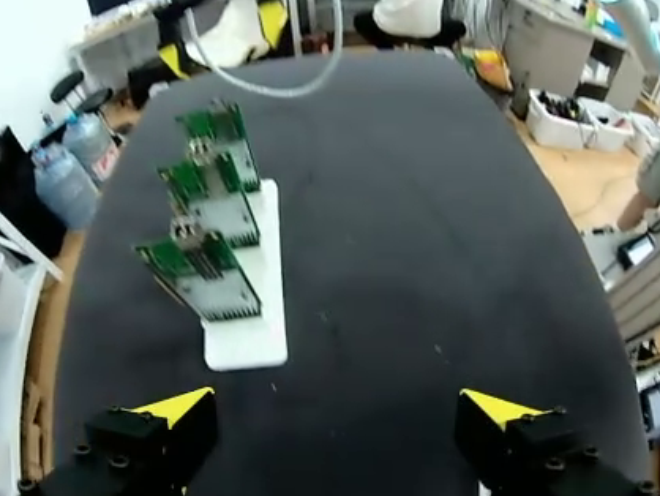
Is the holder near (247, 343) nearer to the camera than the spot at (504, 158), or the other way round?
the holder near (247, 343)
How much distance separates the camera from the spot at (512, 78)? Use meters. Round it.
approximately 1.67 meters
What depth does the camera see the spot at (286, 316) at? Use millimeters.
approximately 314 millimeters
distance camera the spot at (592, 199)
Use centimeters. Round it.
approximately 134 centimeters
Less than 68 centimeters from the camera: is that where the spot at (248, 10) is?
no
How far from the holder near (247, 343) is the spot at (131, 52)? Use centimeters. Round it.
approximately 320 centimeters
